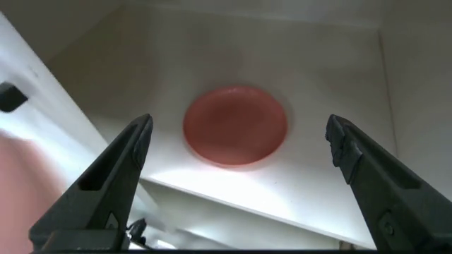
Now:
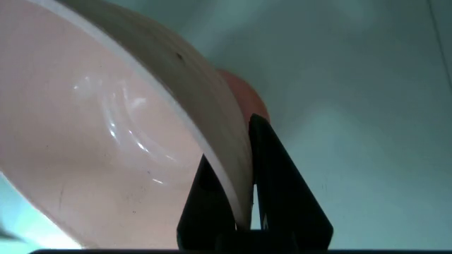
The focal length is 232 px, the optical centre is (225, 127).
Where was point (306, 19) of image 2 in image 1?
[309, 62]
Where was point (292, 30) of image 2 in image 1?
[301, 68]
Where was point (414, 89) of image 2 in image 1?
[366, 103]
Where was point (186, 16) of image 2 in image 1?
[236, 54]
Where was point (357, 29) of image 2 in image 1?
[338, 70]
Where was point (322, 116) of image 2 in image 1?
[317, 113]
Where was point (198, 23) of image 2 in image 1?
[244, 59]
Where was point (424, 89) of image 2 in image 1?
[371, 103]
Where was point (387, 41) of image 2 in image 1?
[354, 78]
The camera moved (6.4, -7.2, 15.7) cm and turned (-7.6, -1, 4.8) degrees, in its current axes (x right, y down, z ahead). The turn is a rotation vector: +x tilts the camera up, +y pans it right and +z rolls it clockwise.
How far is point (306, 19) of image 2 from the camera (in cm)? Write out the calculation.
Same point in image 1: (309, 62)
Lens distortion: small
With the camera's turn undone = (309, 62) rotated by (7.6, 1, -4.8) degrees = (311, 19)
Parallax in x = 311 − 306 = 5 px, too small to triangulate
Estimated depth ≈ 25.5 cm
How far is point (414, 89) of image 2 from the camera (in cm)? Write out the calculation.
Same point in image 1: (366, 103)
Lens distortion: small
With the camera's turn undone = (366, 103) rotated by (7.6, 1, -4.8) degrees = (372, 58)
Parallax in x = 372 − 414 = -42 px
Pixels from centre = 372 − 225 = 147 px
Depth = (focal length × move right − pixels from centre × move ahead) ÷ parallax = (232 × 6.4 − 147 × 15.7) ÷ (-42) = (1484.8 − 2307.9) ÷ (-42) = -823.1 ÷ (-42) = 19.6 cm
